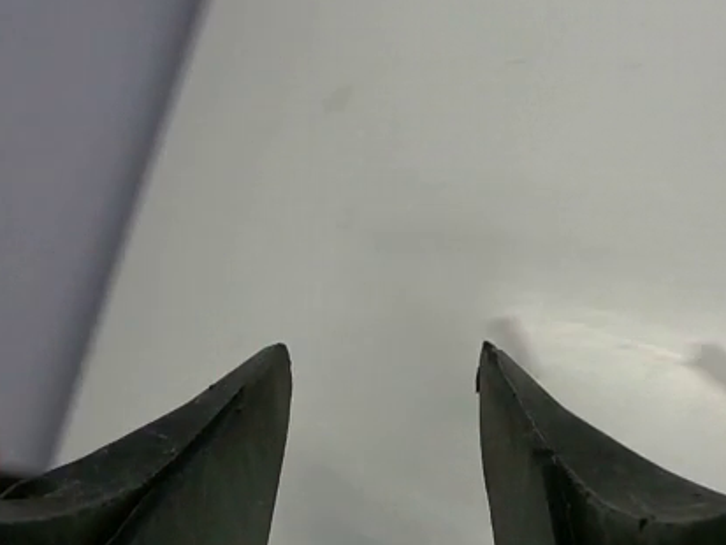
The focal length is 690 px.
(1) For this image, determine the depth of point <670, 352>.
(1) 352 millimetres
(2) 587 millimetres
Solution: (1) 352 millimetres
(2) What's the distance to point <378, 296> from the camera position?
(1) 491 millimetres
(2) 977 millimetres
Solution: (1) 491 millimetres
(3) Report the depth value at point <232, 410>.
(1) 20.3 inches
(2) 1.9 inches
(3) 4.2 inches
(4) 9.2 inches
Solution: (3) 4.2 inches
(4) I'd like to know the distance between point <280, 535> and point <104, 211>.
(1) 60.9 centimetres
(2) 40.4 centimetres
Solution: (2) 40.4 centimetres
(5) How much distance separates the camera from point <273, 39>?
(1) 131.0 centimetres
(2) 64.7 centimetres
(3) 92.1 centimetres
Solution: (2) 64.7 centimetres
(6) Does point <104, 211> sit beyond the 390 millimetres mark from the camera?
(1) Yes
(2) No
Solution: (1) Yes
